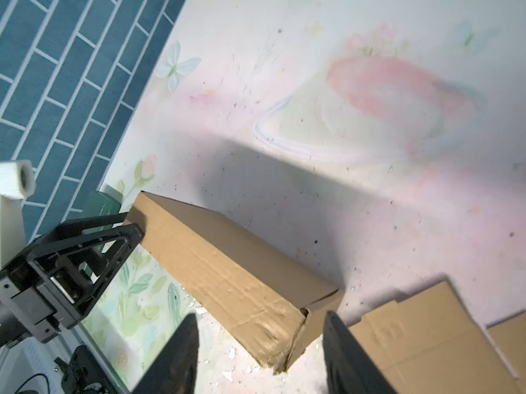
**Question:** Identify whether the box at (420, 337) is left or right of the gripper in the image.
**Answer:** right

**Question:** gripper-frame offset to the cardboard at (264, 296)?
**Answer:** Right by 0.7 centimetres, down by 5.6 centimetres, forward by 6.0 centimetres

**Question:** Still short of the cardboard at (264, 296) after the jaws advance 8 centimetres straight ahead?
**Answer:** No

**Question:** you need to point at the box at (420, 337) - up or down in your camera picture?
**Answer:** down

